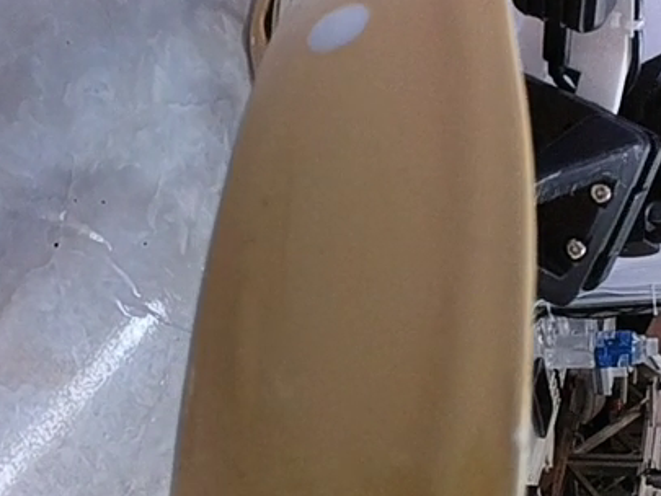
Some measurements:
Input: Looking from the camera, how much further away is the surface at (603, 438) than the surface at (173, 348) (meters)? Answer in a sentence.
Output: Relative to the surface at (173, 348), the surface at (603, 438) is further back by 3.121 m.
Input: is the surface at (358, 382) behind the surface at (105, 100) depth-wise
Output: Nope.
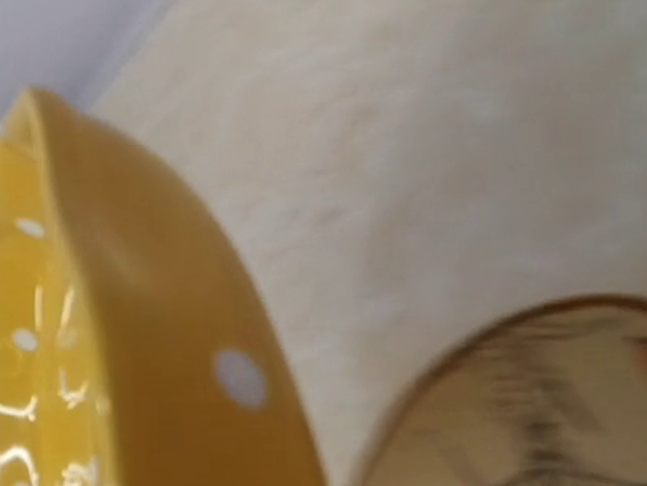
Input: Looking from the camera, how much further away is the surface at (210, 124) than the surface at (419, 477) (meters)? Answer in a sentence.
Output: Relative to the surface at (419, 477), the surface at (210, 124) is further back by 0.228 m.
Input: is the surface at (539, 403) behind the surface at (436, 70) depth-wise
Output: Nope.
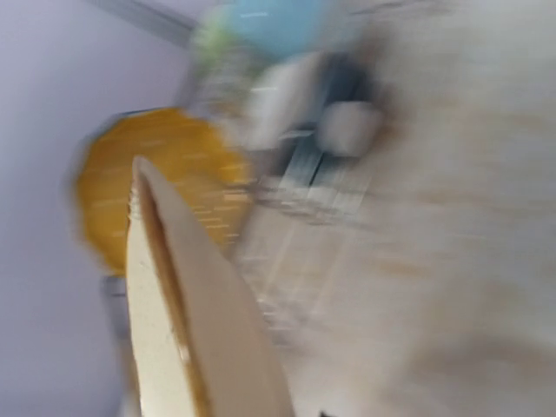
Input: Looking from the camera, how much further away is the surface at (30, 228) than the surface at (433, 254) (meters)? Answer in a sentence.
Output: Relative to the surface at (433, 254), the surface at (30, 228) is further back by 0.372 m.
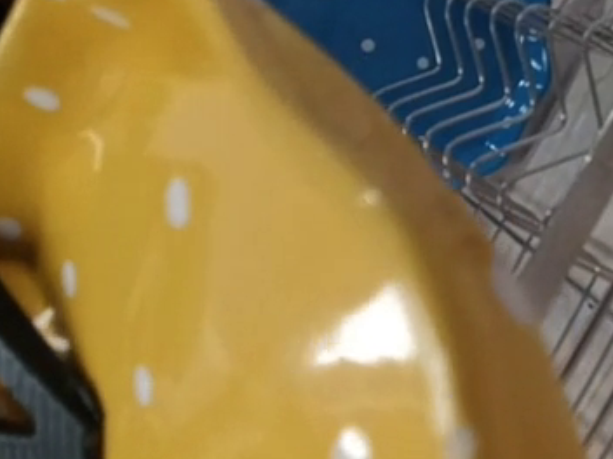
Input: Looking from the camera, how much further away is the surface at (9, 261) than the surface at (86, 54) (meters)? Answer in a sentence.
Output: Relative to the surface at (86, 54), the surface at (9, 261) is further back by 0.047 m.
